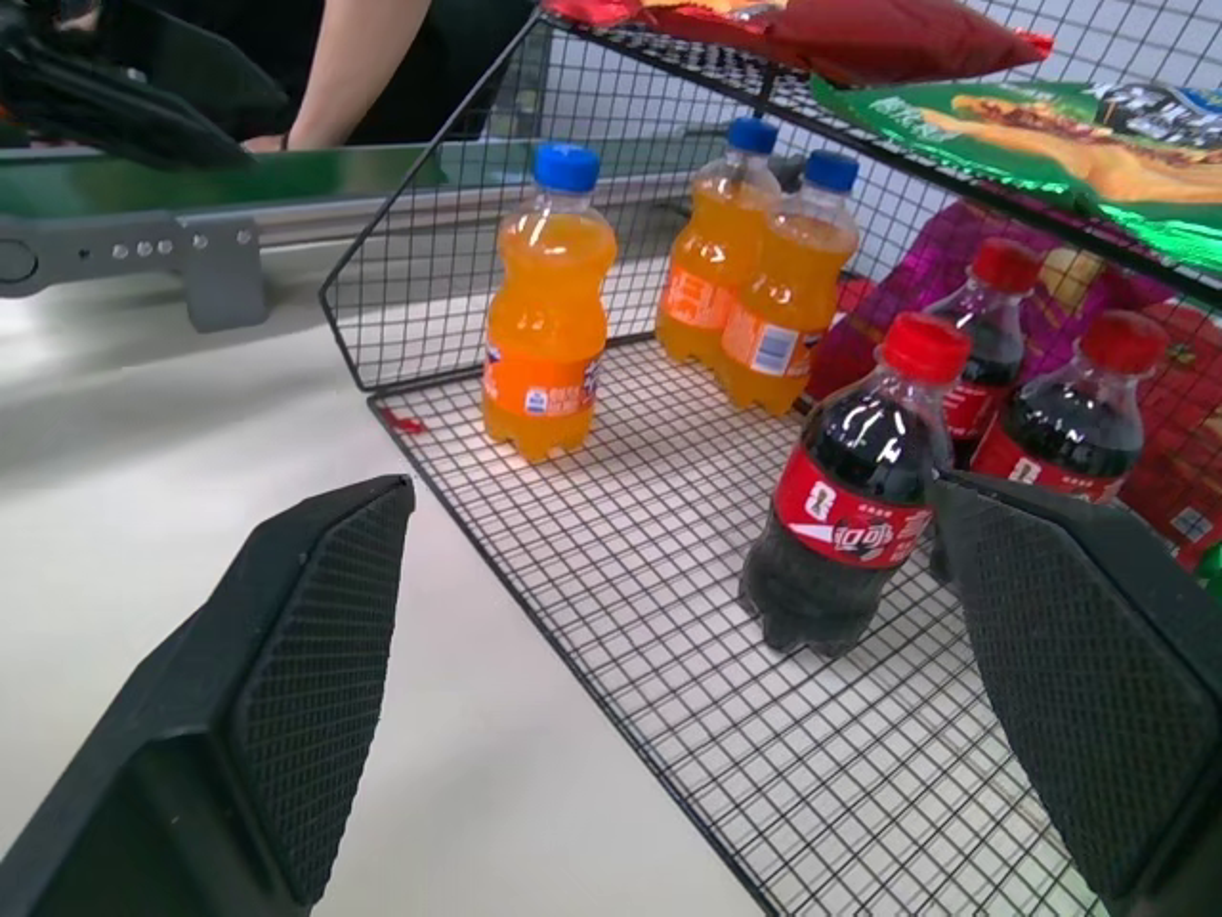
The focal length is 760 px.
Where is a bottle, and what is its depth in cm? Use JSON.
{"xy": [558, 243], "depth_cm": 34.2}
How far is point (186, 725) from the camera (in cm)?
5.6
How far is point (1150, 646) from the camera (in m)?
0.062
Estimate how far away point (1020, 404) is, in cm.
34.0
